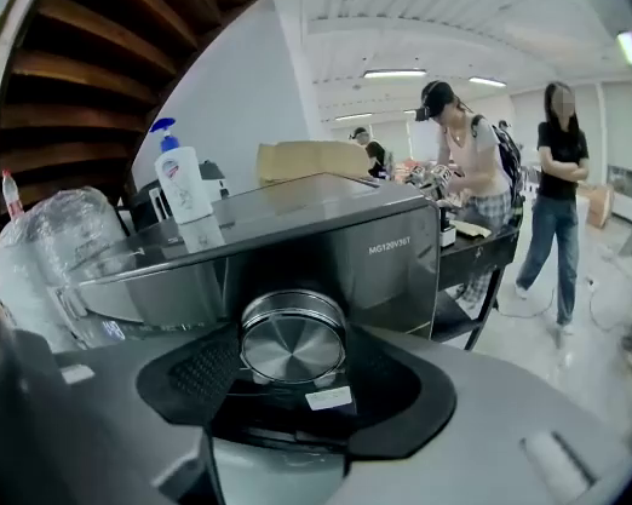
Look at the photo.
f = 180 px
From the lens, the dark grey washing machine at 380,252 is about 10.1 cm away.
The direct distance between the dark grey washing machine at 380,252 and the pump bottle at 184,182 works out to 27.9 cm.
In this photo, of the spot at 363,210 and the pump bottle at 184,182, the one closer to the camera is the spot at 363,210.
